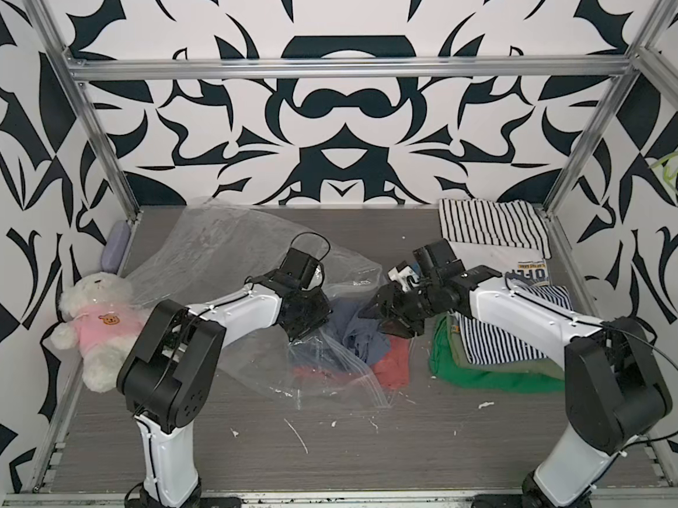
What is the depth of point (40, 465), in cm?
85.3
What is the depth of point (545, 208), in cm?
125.1
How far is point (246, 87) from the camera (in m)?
0.99
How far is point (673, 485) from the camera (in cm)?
84.0
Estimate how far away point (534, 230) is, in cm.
116.4
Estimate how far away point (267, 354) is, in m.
0.92
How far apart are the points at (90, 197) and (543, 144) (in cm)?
113.5
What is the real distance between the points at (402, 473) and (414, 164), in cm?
73.9
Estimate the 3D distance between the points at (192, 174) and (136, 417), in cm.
76.5
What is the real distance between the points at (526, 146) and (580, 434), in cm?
81.3
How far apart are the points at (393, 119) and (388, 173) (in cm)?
17.1
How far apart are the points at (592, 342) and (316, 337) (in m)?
0.51
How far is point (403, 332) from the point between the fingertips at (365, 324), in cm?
8.5
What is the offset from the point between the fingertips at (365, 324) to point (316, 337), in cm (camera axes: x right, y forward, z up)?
-9.7, 2.6, -3.0
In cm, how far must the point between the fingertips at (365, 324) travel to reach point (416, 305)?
13.2
